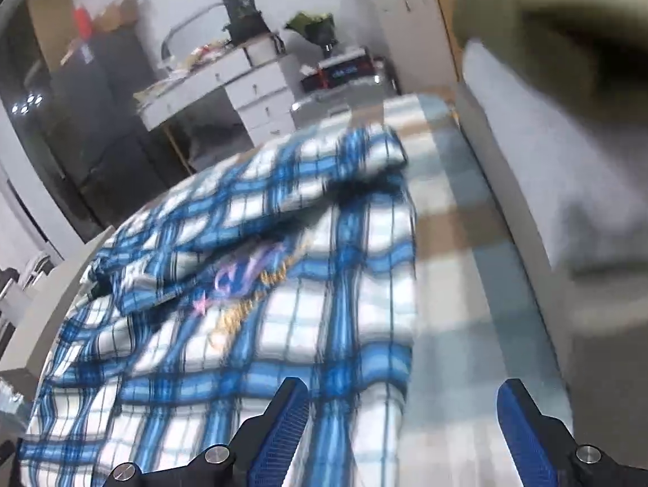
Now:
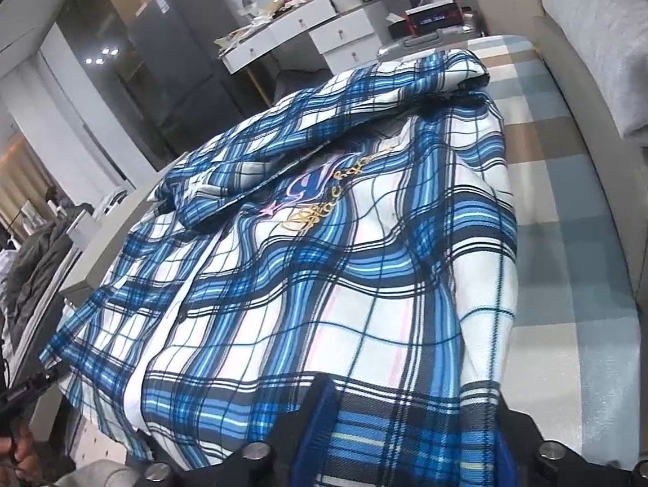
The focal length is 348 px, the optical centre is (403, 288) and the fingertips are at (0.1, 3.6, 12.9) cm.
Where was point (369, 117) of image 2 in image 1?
[296, 212]
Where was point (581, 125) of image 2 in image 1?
[504, 209]
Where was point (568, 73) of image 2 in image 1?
[491, 159]
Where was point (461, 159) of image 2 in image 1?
[376, 260]
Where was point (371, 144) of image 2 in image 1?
[294, 236]
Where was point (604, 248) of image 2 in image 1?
[532, 340]
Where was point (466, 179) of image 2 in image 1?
[380, 285]
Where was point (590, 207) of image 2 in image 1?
[516, 300]
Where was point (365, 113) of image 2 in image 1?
[293, 209]
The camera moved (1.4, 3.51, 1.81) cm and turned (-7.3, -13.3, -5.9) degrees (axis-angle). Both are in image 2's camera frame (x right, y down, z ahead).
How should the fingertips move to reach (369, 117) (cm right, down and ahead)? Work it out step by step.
Match in image 1: (296, 212)
Lens distortion: too large to triangulate
Depth by eye ≈ 28.2 cm
Right of the camera ≈ -3.1 cm
Down from the camera ≈ -15.2 cm
Offset = (right, down, depth) − fingertips = (-3.1, -15.2, 28.2) − (0.1, 3.6, 12.9) = (-3.2, -18.8, 15.3) cm
Would the fingertips close on that exact spot? no
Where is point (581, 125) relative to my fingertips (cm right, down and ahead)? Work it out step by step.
Match in image 1: (504, 209)
Lens distortion: too large to triangulate
Depth by eye ≈ 19.4 cm
Right of the camera ≈ 12.0 cm
Down from the camera ≈ -11.0 cm
Offset = (right, down, depth) − fingertips = (12.0, -11.0, 19.4) − (0.1, 3.6, 12.9) = (11.9, -14.6, 6.5) cm
Would the fingertips close on that exact spot? no
